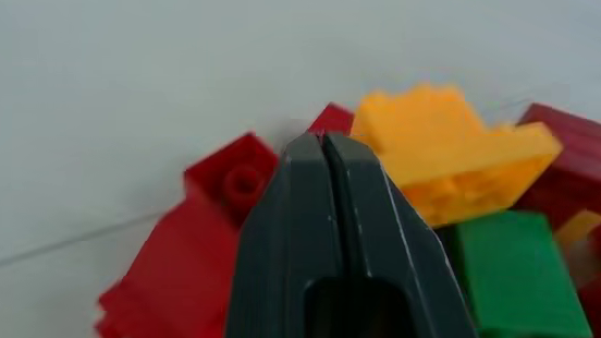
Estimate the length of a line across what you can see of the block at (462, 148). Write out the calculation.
True size ≈ 4.7 cm
Endpoints: (412, 91), (512, 204)
Size in the image = sqrt((512 - 412)^2 + (204 - 91)^2) = 151 px
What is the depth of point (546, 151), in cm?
12.3
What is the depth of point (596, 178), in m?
0.13
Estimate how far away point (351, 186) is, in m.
0.07
